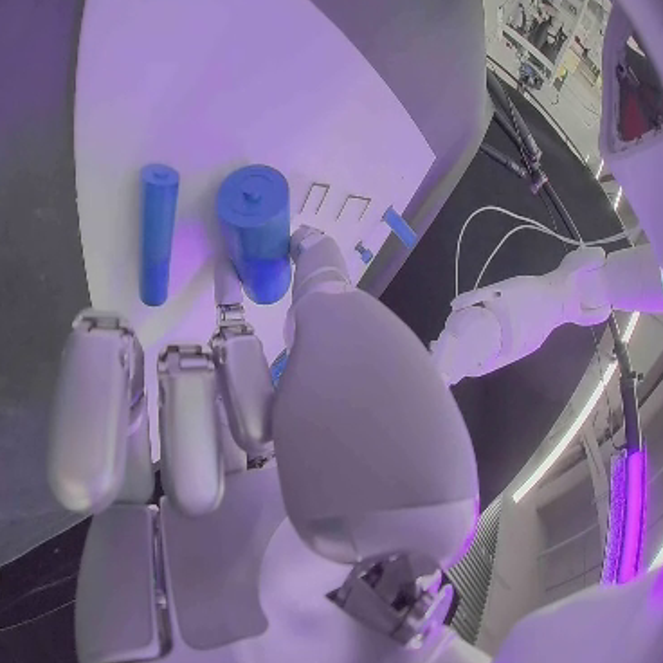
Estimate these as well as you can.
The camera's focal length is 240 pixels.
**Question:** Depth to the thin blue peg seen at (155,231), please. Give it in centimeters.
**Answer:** 6.8 cm

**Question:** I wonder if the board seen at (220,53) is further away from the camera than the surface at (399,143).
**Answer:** No

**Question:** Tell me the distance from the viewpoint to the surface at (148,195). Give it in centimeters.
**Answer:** 6.0 cm

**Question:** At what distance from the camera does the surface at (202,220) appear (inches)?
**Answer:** 3.9 in

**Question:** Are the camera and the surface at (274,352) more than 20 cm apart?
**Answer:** Yes

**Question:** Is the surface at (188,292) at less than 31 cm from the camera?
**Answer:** Yes

